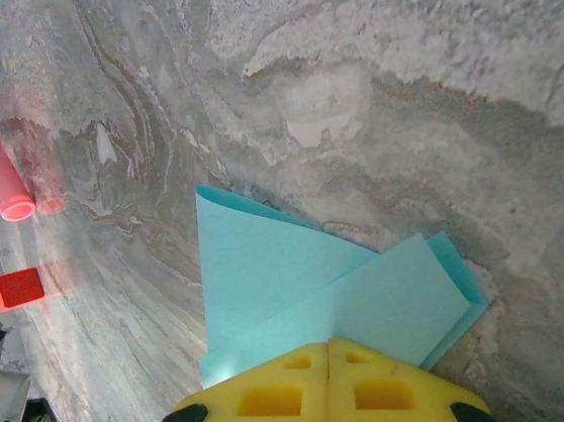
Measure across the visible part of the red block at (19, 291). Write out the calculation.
Actual size ~ 3.0 cm
Endpoints: (14, 273), (23, 305)
Size in pixels = sqrt((23 - 14)**2 + (305 - 273)**2) = 33 px
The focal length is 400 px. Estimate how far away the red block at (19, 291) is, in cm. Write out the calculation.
Distance from the camera = focal length * actual size / size in pixels = 400 * 3.0 / 33 = 36.4 cm
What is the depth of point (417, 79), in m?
0.07
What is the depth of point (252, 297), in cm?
11.2
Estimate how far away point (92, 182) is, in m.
0.20
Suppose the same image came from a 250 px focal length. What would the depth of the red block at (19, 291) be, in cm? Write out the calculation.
Distance from the camera = focal length * actual size / size in pixels = 250 * 3.0 / 33 = 22.7 cm
